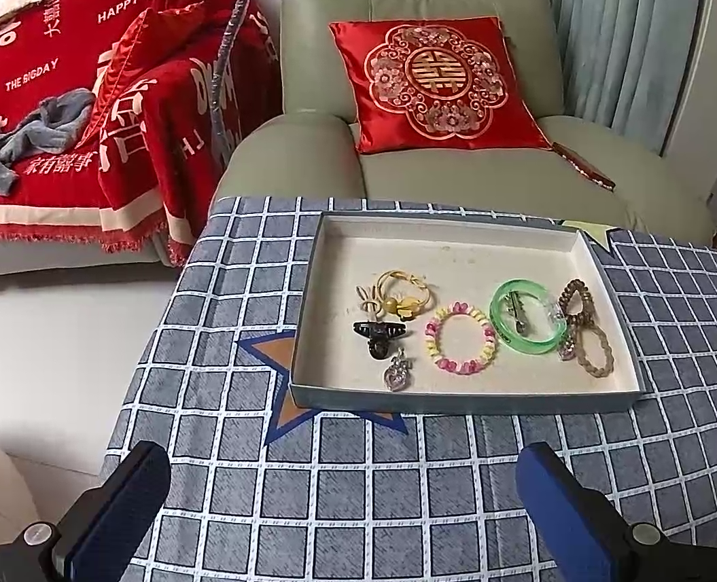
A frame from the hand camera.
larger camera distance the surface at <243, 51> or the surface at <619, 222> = the surface at <243, 51>
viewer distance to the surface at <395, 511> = 25.9 cm
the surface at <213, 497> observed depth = 26.4 cm
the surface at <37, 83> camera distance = 108.0 cm
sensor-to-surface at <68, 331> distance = 103.9 cm
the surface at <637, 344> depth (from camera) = 35.4 cm
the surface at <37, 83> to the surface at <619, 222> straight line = 182.9 cm
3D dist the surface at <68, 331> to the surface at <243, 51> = 99.3 cm
